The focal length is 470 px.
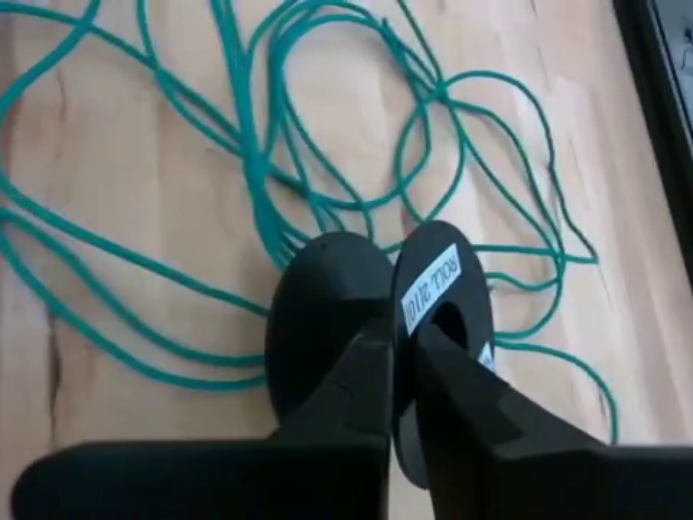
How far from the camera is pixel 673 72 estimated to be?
313 millimetres

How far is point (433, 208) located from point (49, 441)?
0.469 feet

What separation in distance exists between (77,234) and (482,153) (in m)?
0.161

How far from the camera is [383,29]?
0.629 ft

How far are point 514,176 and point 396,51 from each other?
0.078 metres

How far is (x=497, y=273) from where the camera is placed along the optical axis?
0.193 metres

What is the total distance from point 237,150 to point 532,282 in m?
0.137

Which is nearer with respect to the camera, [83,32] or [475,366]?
[475,366]

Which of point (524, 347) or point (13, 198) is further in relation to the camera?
point (524, 347)

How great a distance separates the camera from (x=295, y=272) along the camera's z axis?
0.435 feet

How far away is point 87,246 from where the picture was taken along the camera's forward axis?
0.122 meters

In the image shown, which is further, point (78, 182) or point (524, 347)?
point (524, 347)

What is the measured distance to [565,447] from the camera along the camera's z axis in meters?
0.055

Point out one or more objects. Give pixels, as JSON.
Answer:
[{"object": "black spool", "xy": [436, 312]}]

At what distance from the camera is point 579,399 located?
0.203 m

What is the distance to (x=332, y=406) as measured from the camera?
0.216 ft

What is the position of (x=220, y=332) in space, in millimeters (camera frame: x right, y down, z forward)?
(-36, 21, 134)

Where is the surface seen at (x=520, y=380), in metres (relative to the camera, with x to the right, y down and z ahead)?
(0.071, 0.049, 0.187)
